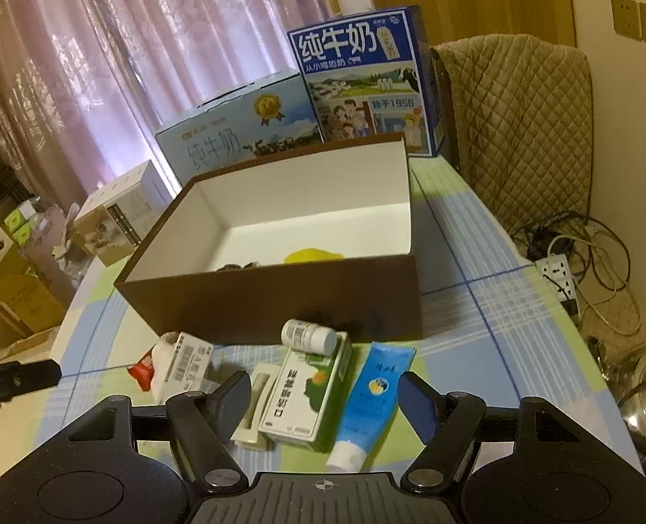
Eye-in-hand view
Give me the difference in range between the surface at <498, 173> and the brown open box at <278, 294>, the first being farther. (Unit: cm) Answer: 36.9
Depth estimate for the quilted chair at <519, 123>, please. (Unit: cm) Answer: 62.0
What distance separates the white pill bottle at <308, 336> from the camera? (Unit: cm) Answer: 30.4
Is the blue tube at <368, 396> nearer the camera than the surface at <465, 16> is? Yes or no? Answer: yes
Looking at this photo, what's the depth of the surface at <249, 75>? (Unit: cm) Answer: 132.4
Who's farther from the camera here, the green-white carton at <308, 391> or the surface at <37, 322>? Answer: surface at <37, 322>
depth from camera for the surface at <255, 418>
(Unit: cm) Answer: 28.5
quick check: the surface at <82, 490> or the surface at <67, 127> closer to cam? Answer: surface at <82, 490>
